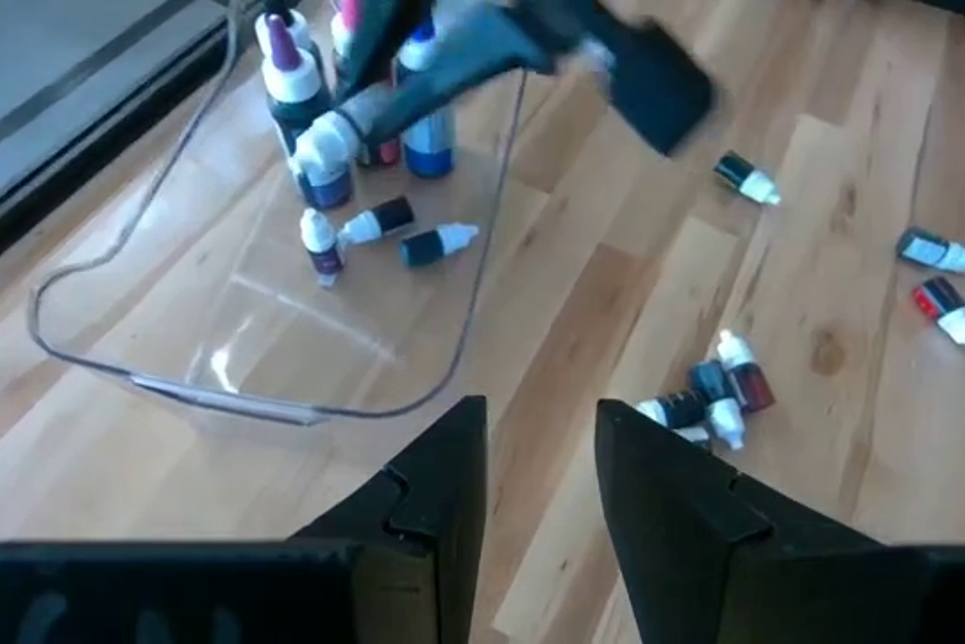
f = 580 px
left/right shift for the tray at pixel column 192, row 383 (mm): left by 181
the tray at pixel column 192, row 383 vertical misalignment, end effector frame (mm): down by 84
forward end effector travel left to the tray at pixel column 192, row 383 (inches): 7.6
